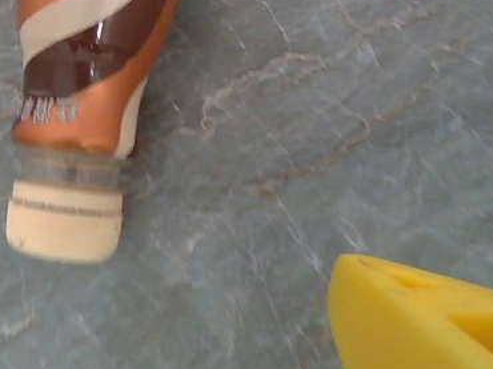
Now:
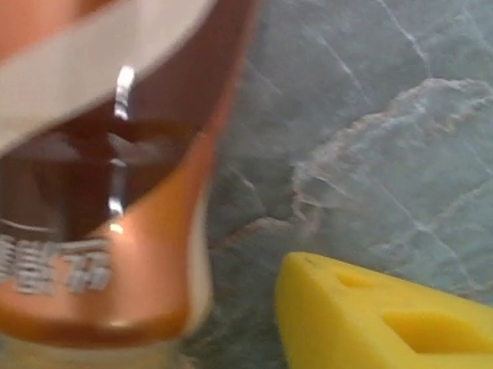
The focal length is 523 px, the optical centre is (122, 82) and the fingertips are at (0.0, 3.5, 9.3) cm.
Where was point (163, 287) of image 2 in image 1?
[105, 129]
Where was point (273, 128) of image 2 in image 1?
[196, 77]
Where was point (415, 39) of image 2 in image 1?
[284, 30]
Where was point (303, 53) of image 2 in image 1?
[218, 34]
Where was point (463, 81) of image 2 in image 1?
[307, 56]
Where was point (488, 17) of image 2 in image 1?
[327, 20]
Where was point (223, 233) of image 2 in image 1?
[158, 135]
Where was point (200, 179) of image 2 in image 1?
[135, 83]
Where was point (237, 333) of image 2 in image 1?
[159, 190]
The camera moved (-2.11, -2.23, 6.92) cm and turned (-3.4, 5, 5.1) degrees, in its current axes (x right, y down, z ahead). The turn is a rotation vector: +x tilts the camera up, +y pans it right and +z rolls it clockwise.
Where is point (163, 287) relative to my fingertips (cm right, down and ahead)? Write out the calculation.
In image 1: (105, 129)
Lens distortion: small
Corrected for the turn = (105, 129) rotated by (3.4, -5, -5.1) degrees = (62, 101)
Disparity in y = 101 − 287 = -186 px
Pixels from centre = 101 − 82 = 19 px
Depth = (focal length × move down − pixels from centre × move ahead) / disparity = (523 × (-2.23) − 19 × 6.92) / (-186) = (-1166.29 − 131.48) / (-186) = -1297.77 / (-186) = 7.0 cm
Right of the camera = (x − centre x) × depth / focal length = (163 − 122) × 7.0 / 523 = 0.5 cm
Down from the camera = (y − centre y) × depth / focal length = (287 − 82) × 7.0 / 523 = 2.7 cm
Offset = (right, down, depth) − fingertips = (0.5, 2.7, 7.0) − (0.0, 3.5, 9.3) = (0.5, -0.8, -2.3) cm
Between the fingers? maybe
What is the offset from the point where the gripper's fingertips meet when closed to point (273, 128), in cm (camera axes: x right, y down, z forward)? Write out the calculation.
In image 1: (196, 77)
Lens distortion: small
Corrected for the turn = (196, 77) rotated by (3.4, -5, -5.1) degrees = (148, 42)
Disparity in x = 148 − 273 = -125 px
Pixels from centre = 148 − 122 = 26 px
Depth = (focal length × move right − pixels from centre × move ahead) / disparity = (523 × (-2.11) − 26 × 6.92) / (-125) = (-1103.53 − 179.92) / (-125) = -1283.45 / (-125) = 10.3 cm
Right of the camera = (x − centre x) × depth / focal length = (273 − 122) × 10.3 / 523 = 3.0 cm
Down from the camera = (y − centre y) × depth / focal length = (128 − 82) × 10.3 / 523 = 0.9 cm
Offset = (right, down, depth) − fingertips = (3.0, 0.9, 10.3) − (0.0, 3.5, 9.3) = (3.0, -2.6, 1.0) cm
Between the fingers? no
